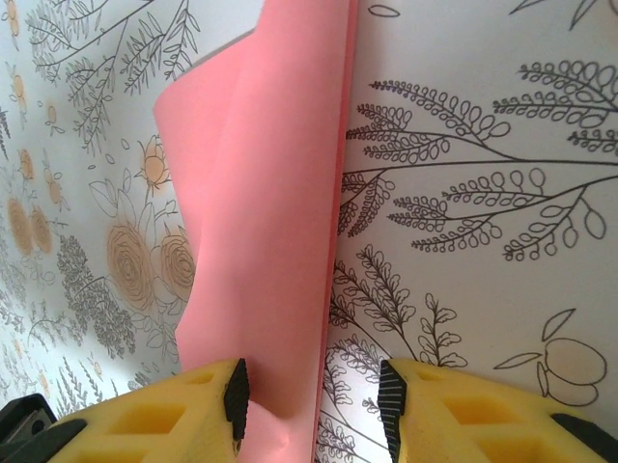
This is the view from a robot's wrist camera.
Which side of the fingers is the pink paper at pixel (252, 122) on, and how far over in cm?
Left by 1.6 cm

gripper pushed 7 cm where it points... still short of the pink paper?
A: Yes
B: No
B

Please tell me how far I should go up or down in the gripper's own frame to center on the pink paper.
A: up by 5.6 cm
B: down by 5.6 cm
A

